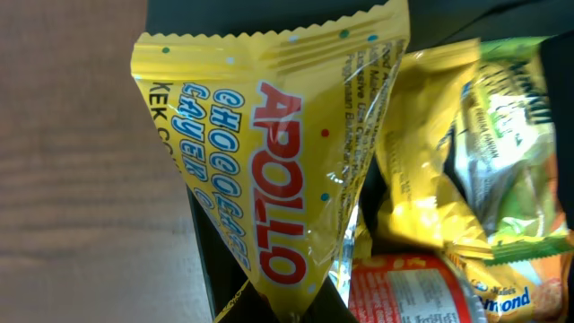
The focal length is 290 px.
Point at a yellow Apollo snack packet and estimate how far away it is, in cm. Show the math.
Location: (427, 218)
Edges: (423, 50), (434, 246)
Apparent span = sqrt((434 - 423)^2 + (246 - 50)^2) = 196 px
Actual span: about 9.9 cm
Distance from the camera = focal length * actual span / apparent span = 290 * 9.9 / 196 = 14.6 cm
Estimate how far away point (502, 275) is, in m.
0.15
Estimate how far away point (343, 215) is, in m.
0.08
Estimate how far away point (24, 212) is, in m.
0.18
